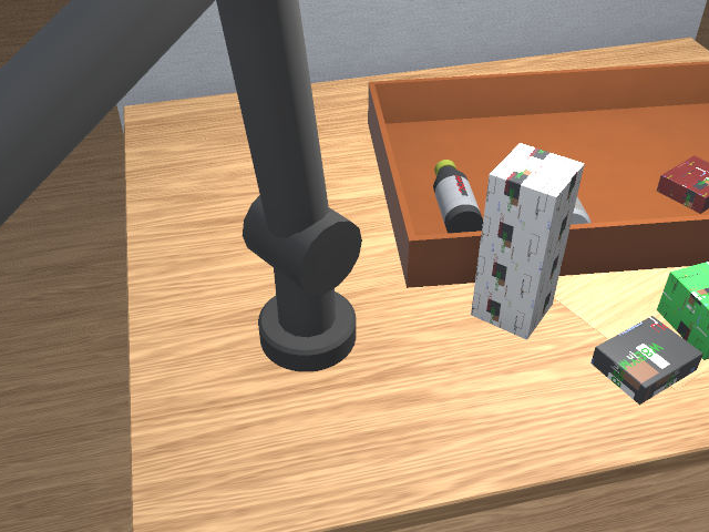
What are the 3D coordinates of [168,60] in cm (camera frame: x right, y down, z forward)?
(-30.9, -34.3, 126.8)

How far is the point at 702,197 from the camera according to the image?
3.414 ft

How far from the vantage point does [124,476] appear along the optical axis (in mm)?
1538

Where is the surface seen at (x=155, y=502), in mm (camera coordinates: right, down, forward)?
(-189, 225, 722)

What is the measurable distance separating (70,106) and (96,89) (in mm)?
21

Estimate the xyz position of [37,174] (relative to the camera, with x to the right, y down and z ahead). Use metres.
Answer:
(-0.200, -0.058, 0.478)

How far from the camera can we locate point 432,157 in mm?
1166

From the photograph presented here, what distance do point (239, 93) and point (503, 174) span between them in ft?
0.940

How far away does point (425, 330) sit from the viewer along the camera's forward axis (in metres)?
0.893

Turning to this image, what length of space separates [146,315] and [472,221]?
42.7cm

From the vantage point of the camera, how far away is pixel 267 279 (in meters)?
0.962

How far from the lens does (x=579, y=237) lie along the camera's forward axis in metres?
0.925

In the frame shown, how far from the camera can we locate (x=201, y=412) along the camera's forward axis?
0.803 m

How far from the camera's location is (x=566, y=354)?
865 millimetres

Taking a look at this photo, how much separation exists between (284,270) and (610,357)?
362 mm

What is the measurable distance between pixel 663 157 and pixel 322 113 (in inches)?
21.19

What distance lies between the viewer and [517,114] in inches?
49.60

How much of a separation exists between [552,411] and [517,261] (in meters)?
0.162
